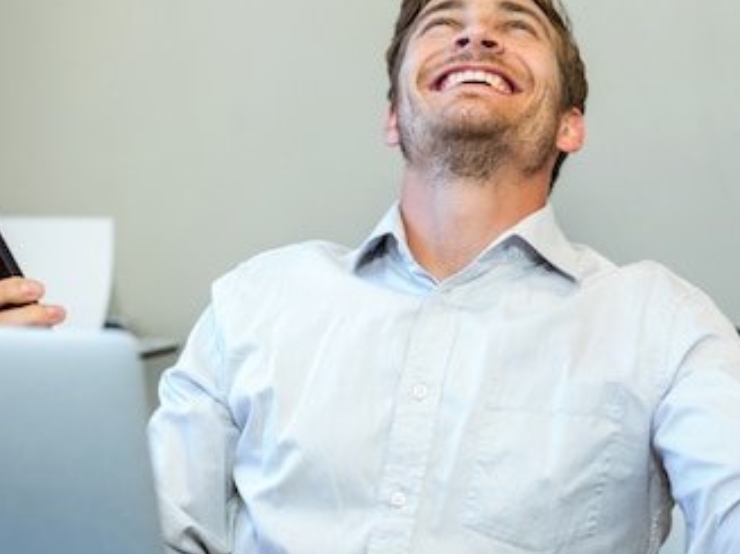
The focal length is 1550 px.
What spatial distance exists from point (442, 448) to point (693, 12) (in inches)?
64.5

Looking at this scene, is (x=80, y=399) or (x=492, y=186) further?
(x=492, y=186)

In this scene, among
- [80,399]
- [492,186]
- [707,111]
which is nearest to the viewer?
[80,399]

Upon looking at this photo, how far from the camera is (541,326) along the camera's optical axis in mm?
1719

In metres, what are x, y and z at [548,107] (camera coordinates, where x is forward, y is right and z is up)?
(1.95, 0.22, 0.21)

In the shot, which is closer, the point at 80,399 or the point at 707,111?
the point at 80,399

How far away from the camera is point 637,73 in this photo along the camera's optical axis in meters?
3.04

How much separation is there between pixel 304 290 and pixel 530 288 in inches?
10.5

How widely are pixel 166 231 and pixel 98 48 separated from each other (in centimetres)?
42

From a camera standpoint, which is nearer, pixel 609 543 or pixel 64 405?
pixel 64 405

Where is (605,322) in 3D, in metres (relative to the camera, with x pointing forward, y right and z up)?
(1.72, 0.26, -0.05)

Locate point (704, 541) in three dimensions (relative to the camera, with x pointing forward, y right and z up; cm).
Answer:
(153, 33, -26)

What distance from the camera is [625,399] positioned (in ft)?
5.45

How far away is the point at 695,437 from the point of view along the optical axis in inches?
62.3

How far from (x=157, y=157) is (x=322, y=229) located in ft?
1.27

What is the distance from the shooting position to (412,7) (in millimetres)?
2117

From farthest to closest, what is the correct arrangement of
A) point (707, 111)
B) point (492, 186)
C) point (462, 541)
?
point (707, 111)
point (492, 186)
point (462, 541)

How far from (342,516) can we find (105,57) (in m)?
1.83

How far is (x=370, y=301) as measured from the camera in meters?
1.79

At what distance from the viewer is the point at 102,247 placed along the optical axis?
3.10 m

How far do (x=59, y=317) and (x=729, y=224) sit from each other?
1858 millimetres

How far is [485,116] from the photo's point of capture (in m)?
1.88

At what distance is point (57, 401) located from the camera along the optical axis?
883 millimetres
